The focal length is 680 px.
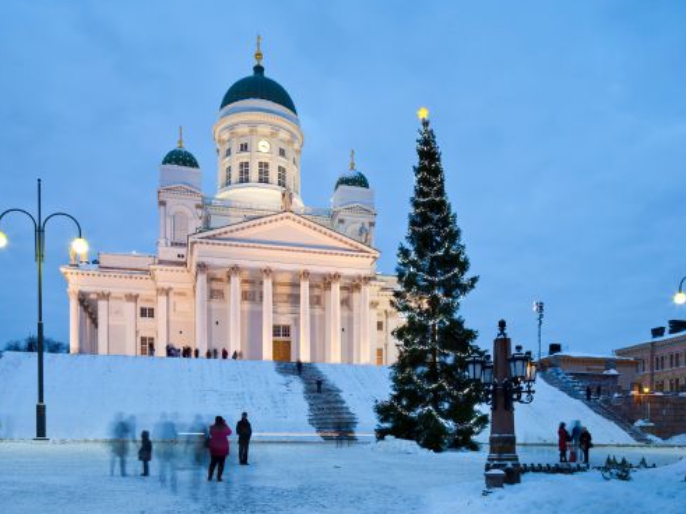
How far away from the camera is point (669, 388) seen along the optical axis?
7661 centimetres

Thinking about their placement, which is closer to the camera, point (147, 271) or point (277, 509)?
point (277, 509)

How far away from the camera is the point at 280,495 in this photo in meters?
13.6

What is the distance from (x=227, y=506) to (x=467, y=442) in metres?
14.3

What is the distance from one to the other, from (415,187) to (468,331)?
6.12 meters

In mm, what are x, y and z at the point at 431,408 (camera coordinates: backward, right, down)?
(-24556, 3173, 5461)

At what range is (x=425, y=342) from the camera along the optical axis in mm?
25869

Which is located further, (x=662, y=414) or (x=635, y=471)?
(x=662, y=414)

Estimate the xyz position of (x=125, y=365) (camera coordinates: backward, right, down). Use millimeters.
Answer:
(-39498, -12591, 6254)

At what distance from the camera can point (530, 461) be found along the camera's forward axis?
69.8 ft

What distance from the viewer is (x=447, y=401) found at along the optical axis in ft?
82.2

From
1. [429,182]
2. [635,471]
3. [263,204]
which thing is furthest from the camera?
[263,204]

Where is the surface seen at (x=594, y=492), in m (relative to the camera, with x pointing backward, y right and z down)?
(-11.75, 4.34, 4.07)

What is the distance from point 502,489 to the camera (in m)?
13.0

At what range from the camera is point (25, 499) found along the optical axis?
12.1 m

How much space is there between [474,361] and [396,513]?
4.29 m

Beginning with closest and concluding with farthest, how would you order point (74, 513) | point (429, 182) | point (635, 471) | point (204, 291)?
1. point (74, 513)
2. point (635, 471)
3. point (429, 182)
4. point (204, 291)

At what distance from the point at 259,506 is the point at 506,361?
613cm

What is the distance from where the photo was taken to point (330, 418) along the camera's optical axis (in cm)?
3263

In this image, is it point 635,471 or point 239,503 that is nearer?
point 239,503

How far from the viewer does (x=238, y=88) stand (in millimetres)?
75647

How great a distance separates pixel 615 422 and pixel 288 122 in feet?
161

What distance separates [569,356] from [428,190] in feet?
153
